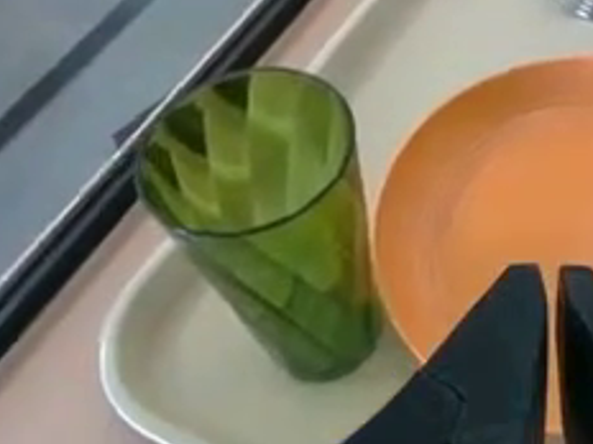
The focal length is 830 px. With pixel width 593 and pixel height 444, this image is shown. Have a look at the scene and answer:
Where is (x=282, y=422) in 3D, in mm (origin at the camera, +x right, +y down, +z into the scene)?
(-5, 103, 448)

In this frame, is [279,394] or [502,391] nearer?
[502,391]

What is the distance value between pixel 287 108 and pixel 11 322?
23.9 centimetres

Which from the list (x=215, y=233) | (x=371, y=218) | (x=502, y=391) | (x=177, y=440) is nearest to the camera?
(x=502, y=391)

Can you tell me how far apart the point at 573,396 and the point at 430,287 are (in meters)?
0.375

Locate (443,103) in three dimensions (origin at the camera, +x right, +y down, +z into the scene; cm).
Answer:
(9.0, -7.3, 50.0)

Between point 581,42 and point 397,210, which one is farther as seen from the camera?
point 581,42

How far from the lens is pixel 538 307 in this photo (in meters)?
0.088

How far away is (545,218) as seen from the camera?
46.7 centimetres

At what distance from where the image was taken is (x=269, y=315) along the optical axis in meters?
0.393

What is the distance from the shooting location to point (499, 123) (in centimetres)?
50.6

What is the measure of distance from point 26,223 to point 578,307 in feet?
6.274

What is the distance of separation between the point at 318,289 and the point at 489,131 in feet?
0.606

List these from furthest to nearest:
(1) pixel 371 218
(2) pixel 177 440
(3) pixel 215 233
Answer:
(1) pixel 371 218 → (2) pixel 177 440 → (3) pixel 215 233

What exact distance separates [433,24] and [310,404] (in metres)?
0.297

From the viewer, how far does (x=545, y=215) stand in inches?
18.45

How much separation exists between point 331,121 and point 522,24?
27.7 centimetres

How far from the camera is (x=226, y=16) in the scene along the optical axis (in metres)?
2.177

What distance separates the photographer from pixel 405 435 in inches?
2.49

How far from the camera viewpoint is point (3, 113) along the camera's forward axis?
2165 millimetres

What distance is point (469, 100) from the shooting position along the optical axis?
503 millimetres

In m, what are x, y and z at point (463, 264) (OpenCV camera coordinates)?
(0.095, 0.024, 0.463)

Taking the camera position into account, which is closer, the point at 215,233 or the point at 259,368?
the point at 215,233
